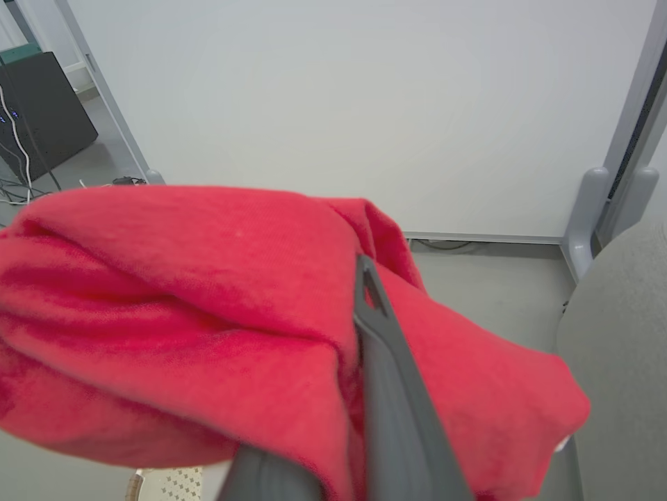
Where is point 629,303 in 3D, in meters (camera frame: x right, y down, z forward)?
(0.286, 0.052, 0.308)

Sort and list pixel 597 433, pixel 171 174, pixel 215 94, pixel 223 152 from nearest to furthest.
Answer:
pixel 597 433 → pixel 215 94 → pixel 223 152 → pixel 171 174

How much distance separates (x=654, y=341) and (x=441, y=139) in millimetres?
455

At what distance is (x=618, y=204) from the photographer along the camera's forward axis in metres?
0.605

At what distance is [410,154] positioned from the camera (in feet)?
2.131

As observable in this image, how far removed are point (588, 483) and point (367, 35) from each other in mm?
654

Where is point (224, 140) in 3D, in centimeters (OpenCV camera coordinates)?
(-23.4, -23.6, 73.7)

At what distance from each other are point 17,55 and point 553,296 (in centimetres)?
228.6

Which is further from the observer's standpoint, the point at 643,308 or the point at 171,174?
the point at 171,174

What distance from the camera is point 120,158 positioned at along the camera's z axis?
167.5 centimetres

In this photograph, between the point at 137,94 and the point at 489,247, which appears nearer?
the point at 137,94

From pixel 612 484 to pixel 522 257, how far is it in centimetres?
56.1

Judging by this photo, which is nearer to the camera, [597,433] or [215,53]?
[597,433]

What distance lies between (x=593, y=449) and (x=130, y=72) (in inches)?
37.29

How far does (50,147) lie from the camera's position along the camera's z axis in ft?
5.542

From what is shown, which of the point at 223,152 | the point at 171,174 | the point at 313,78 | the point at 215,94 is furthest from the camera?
the point at 171,174

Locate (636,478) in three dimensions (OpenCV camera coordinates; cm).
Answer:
(24.3, 18.4, 24.8)

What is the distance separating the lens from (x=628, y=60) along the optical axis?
46.0 centimetres

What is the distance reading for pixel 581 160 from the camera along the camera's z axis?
0.573 m

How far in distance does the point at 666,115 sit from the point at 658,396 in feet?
1.625

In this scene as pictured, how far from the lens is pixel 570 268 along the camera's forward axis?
0.654 m

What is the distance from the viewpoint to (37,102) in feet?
5.281

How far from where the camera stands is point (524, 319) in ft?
2.128
